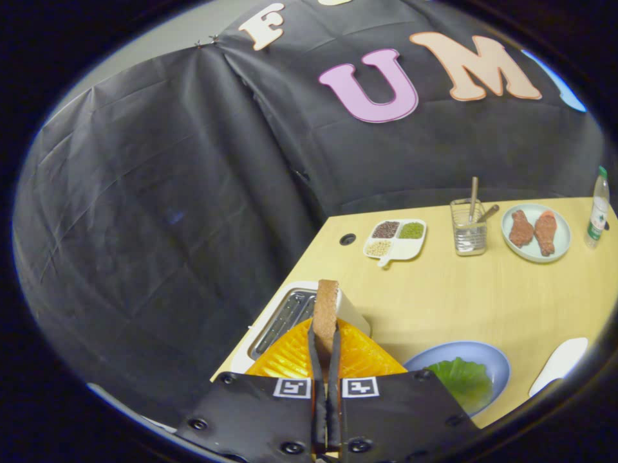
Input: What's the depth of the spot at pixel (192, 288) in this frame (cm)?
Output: 59.8 centimetres.
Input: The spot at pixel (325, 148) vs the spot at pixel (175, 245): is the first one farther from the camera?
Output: Yep.
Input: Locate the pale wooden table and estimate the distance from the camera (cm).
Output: (476, 302), 27.2 centimetres
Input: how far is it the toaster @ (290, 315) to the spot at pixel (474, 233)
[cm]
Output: 39.3 centimetres.
